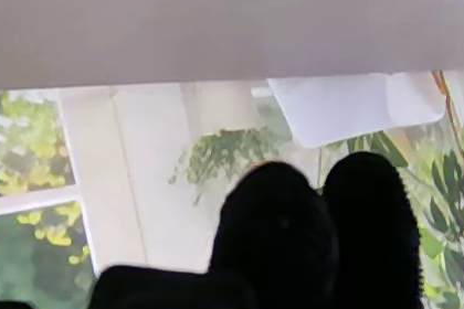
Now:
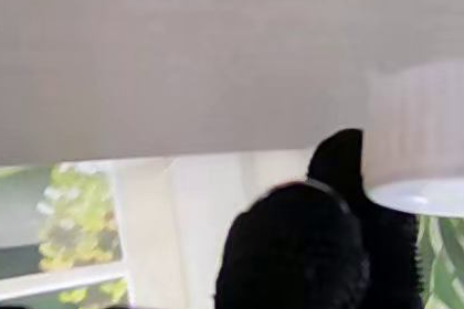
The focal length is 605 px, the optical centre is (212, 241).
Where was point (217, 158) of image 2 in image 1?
[160, 88]
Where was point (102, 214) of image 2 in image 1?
[52, 142]
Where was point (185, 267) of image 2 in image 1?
[135, 192]
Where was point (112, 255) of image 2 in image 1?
[64, 180]
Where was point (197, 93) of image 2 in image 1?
[134, 4]
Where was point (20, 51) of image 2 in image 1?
out of view
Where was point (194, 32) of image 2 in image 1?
out of view
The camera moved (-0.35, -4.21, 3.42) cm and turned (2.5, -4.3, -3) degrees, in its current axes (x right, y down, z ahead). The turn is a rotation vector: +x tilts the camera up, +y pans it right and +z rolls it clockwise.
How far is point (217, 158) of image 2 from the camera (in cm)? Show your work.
Same point in image 1: (160, 88)
Lens distortion: small
With the camera's turn undone = (160, 88) rotated by (-2.5, 4.3, 3) degrees = (213, 115)
Parallax in y = 115 - 158 = -43 px
Pixels from centre = 115 - 241 = -126 px
Depth = (focal length * move down - pixels from centre * move ahead) / parallax = (605 * (-4.21) - (-126) * 3.42) / (-43) = (-2547.05 - (-430.92)) / (-43) = -2116.13 / (-43) = 49.2 cm
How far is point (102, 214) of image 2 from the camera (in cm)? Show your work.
Same point in image 1: (52, 142)
Lens distortion: small
With the camera's turn undone = (52, 142) rotated by (-2.5, 4.3, 3) degrees = (105, 163)
Parallax in y = 163 - 214 = -51 px
Pixels from centre = 163 - 241 = -78 px
Depth = (focal length * move down - pixels from centre * move ahead) / parallax = (605 * (-4.21) - (-78) * 3.42) / (-51) = (-2547.05 - (-266.76)) / (-51) = -2280.29 / (-51) = 44.7 cm
